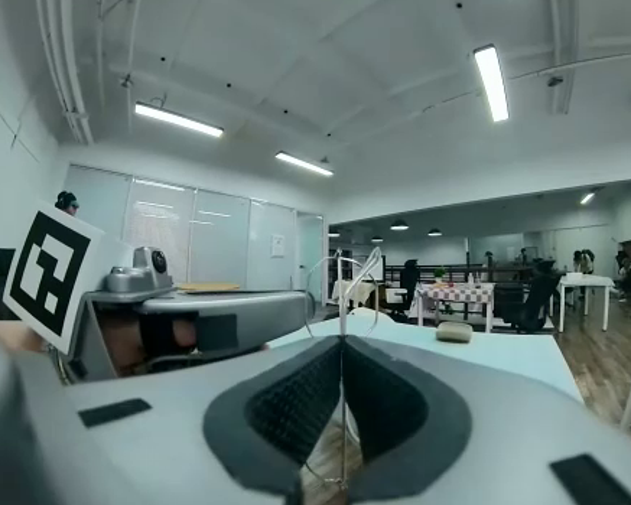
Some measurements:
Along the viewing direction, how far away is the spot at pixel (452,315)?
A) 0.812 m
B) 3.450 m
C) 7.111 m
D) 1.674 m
B

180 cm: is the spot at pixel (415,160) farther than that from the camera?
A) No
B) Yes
B

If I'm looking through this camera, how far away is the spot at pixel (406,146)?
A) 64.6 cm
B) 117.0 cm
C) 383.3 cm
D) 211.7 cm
C

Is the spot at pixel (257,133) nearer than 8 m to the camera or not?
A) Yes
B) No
A

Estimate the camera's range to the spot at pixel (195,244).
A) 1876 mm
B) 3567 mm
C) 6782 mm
B

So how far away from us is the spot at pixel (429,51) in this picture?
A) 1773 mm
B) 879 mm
A

